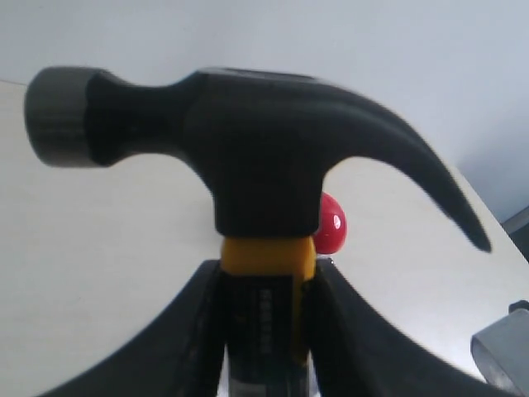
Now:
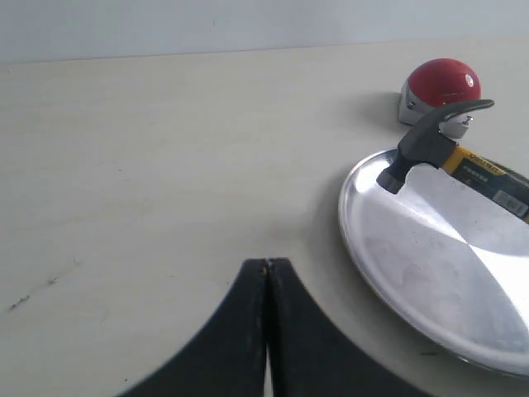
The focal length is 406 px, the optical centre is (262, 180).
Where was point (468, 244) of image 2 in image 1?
out of view
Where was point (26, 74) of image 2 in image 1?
out of view
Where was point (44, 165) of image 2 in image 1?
out of view
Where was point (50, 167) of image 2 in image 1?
out of view
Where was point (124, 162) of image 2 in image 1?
out of view
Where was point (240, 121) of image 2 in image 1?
[63, 211]
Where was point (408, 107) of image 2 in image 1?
hidden
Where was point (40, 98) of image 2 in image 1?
out of view
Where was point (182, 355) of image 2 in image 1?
on the gripper
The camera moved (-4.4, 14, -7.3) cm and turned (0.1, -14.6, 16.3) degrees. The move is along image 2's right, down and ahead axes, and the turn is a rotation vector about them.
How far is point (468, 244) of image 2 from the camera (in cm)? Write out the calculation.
Same point in image 1: out of view, so can't triangulate
Depth ≈ 39.4 cm
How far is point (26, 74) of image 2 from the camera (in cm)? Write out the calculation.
Same point in image 1: out of view, so can't triangulate
Depth ≈ 51.1 cm
